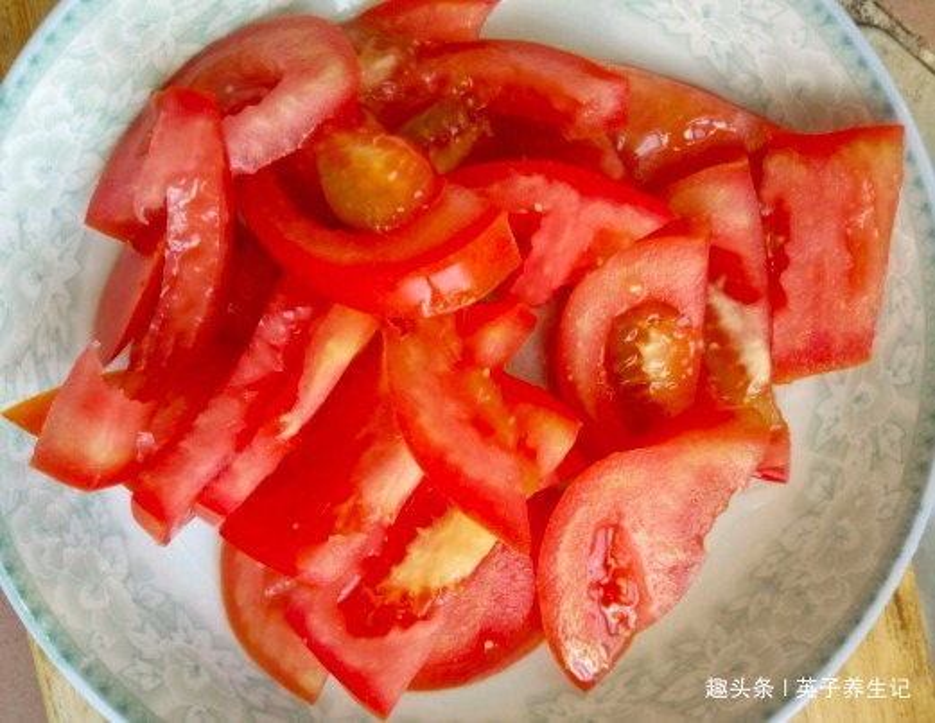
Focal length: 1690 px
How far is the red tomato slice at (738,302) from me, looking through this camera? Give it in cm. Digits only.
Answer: 33.6
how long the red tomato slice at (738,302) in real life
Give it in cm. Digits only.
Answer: 6.3
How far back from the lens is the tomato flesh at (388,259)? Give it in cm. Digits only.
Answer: 30.4
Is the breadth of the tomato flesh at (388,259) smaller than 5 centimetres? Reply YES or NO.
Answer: YES.
